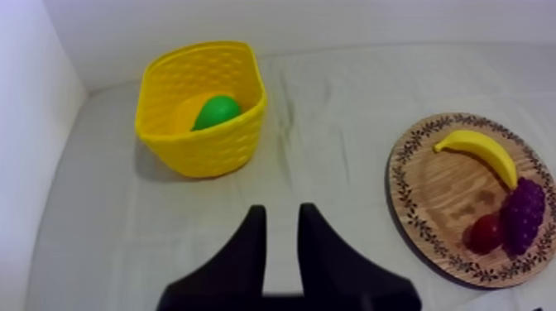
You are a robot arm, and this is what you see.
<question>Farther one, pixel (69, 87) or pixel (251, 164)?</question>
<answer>pixel (69, 87)</answer>
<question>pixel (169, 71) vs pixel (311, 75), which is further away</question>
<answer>pixel (311, 75)</answer>
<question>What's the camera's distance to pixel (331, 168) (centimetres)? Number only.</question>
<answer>49.2</answer>
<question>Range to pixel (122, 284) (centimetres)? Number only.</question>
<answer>39.5</answer>
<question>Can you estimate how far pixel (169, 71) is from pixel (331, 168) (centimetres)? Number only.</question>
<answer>33.2</answer>
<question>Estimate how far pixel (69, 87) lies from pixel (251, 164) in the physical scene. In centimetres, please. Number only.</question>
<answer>48.1</answer>
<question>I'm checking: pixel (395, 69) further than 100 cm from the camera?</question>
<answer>no</answer>
